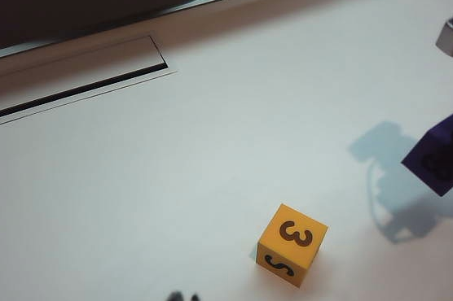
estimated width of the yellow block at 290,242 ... 5.1 cm.
